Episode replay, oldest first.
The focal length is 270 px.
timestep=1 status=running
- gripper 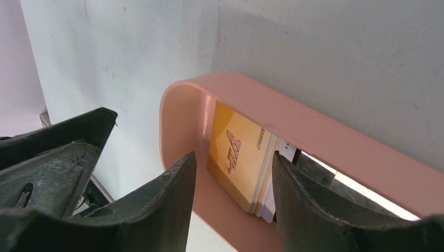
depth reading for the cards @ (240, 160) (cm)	18.6
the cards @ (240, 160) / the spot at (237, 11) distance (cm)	9.6
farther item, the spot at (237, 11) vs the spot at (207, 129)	spot at (207, 129)
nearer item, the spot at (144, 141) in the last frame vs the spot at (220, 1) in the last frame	spot at (220, 1) in the last frame
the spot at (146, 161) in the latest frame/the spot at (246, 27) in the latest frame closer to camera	spot at (246, 27) in the latest frame
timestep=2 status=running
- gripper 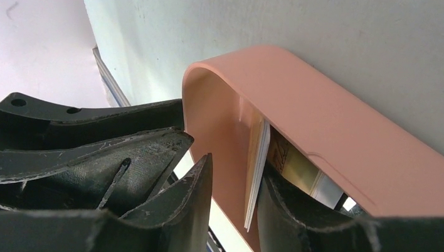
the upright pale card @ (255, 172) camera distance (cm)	13.2
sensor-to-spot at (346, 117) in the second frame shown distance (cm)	9.2
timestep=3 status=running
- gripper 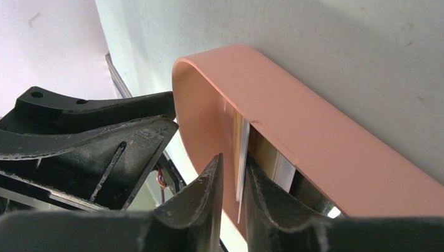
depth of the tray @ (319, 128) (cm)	10.7
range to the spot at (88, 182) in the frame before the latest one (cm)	15.5
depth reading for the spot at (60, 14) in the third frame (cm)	58.5
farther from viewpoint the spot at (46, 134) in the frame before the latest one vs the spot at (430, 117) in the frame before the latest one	spot at (46, 134) in the frame before the latest one
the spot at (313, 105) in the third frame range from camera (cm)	11.7
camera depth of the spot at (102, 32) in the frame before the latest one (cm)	49.4
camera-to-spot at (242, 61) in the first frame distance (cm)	17.7
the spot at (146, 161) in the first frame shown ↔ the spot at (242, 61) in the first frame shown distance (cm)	20.6
